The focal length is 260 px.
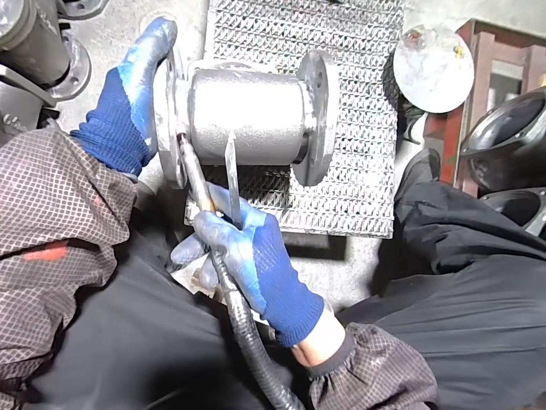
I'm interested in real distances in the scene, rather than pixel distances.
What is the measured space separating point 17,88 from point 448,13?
1095 mm

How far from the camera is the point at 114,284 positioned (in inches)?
10.52

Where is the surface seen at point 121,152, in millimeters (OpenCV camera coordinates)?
(-135, -47, 230)

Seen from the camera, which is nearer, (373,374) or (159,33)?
(373,374)

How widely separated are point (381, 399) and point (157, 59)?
0.368 metres

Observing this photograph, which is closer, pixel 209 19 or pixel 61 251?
pixel 61 251

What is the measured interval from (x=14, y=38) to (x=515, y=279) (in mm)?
831

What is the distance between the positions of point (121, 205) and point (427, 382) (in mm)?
317

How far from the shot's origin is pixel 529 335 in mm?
284

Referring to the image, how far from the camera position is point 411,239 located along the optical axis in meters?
0.550

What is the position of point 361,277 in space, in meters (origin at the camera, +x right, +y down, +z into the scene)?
(0.244, 0.200, 0.713)

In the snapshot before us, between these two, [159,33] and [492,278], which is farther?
[492,278]

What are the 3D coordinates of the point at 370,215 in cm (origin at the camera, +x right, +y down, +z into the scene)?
(19.0, 2.0, 50.4)

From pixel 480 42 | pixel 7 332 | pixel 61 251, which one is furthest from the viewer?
pixel 480 42

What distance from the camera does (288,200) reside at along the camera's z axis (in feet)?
1.601

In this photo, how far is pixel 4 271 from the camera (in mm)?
179

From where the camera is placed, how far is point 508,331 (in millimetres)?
289

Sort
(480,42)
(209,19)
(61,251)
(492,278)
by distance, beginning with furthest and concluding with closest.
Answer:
(480,42) > (209,19) > (492,278) > (61,251)

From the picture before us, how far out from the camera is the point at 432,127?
0.715 meters

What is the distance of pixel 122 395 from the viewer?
0.259 m

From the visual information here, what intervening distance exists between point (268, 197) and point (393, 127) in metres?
0.288

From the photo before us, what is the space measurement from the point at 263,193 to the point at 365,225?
0.207 metres

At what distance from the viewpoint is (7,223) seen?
0.186 meters
